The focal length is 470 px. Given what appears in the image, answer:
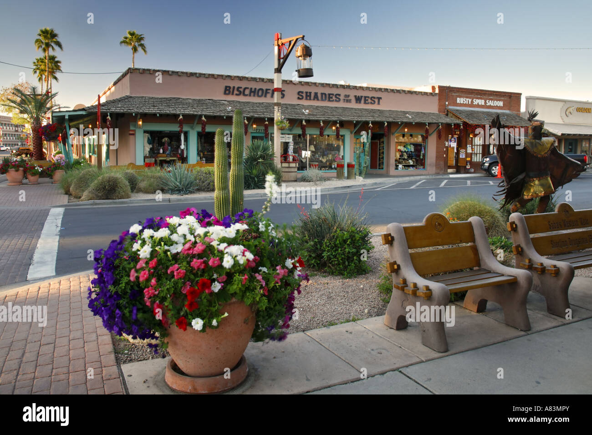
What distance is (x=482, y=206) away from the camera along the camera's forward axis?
7.76 meters

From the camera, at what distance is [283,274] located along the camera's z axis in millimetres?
3193

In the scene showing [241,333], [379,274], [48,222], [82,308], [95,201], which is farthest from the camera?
[95,201]

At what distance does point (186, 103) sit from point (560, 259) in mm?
19330

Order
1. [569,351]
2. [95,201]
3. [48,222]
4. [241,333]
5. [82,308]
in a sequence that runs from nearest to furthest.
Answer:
[241,333] < [569,351] < [82,308] < [48,222] < [95,201]

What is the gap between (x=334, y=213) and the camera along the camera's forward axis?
6.73m

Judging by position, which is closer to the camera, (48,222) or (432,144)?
(48,222)

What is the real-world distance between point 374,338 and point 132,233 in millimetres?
2299

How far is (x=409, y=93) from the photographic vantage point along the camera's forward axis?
96.2 feet

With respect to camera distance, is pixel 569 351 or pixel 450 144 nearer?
pixel 569 351

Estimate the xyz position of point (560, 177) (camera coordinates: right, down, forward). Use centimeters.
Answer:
(400, -60, 712)

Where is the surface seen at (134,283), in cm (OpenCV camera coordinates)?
(-105, 43, 305)

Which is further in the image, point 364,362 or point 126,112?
point 126,112

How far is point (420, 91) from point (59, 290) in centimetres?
2806

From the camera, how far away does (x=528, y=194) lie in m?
6.79

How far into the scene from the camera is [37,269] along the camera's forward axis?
6.89 meters

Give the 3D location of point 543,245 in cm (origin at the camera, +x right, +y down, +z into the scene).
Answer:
(283, 32, 537)

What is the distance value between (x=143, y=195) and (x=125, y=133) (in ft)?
22.1

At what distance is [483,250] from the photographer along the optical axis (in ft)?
15.9

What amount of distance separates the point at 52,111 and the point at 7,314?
19.8 metres

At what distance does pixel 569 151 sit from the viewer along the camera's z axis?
38906 millimetres

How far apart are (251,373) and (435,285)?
170cm
